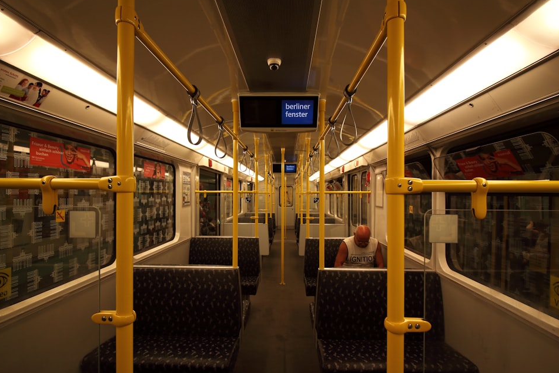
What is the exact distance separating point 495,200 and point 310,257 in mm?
2446

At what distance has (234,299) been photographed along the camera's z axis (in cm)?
234

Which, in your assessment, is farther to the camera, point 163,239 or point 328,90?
point 163,239

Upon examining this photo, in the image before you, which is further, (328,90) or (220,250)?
(220,250)

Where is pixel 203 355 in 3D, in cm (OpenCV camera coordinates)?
(-60, 133, 206)

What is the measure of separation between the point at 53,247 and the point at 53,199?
1.61 metres

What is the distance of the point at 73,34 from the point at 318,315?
269 cm

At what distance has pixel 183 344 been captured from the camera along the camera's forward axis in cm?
222

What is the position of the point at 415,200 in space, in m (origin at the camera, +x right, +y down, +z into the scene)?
(1.87, 0.19, 3.61)

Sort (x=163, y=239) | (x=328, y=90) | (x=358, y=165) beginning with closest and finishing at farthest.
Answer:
1. (x=328, y=90)
2. (x=163, y=239)
3. (x=358, y=165)

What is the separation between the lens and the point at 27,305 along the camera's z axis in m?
1.74

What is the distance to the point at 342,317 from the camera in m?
2.34

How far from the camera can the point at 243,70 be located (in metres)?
2.36

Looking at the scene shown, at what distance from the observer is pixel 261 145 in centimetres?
633

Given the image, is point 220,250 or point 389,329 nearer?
point 389,329

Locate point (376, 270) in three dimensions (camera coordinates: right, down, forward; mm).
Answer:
(889, 774, 2411)

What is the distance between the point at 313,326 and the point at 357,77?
2.29 meters

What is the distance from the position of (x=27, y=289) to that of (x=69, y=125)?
1.22m

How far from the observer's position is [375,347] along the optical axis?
220 centimetres

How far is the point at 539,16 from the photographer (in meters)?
1.23

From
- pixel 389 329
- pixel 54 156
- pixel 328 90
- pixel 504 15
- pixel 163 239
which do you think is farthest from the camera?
pixel 163 239

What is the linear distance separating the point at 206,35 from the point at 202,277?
198 cm

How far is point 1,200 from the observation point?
1710mm
